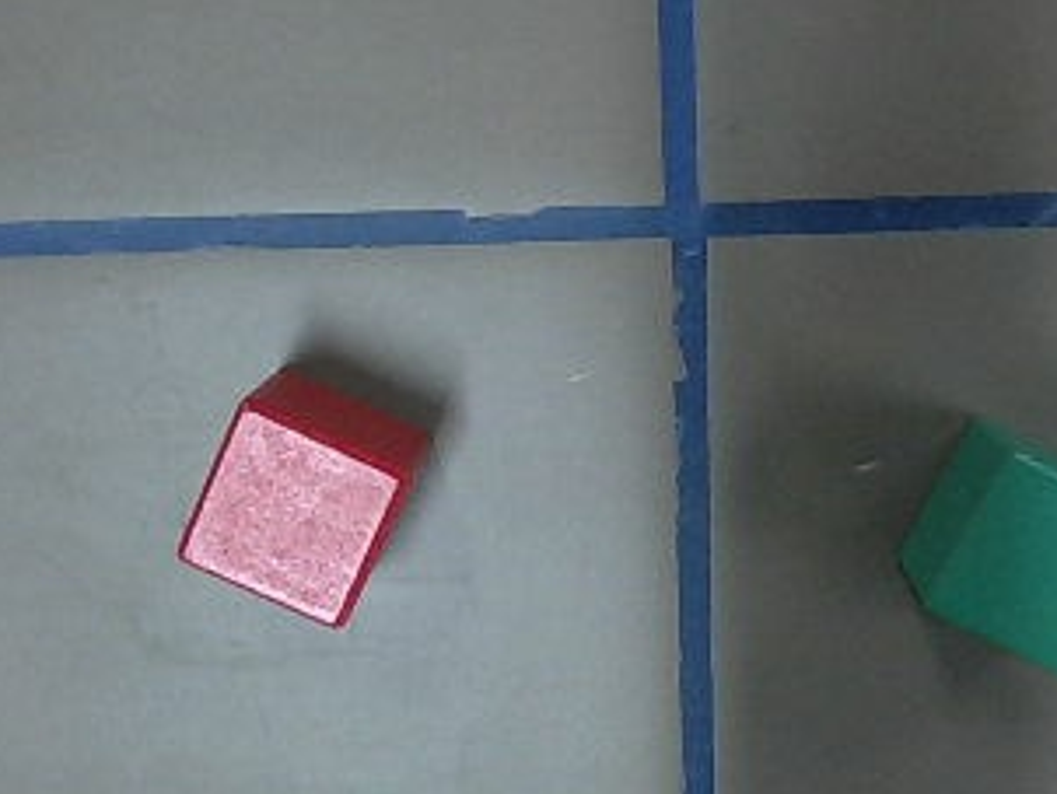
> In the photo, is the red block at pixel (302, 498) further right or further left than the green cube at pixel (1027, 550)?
left
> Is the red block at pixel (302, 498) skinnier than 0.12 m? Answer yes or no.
yes
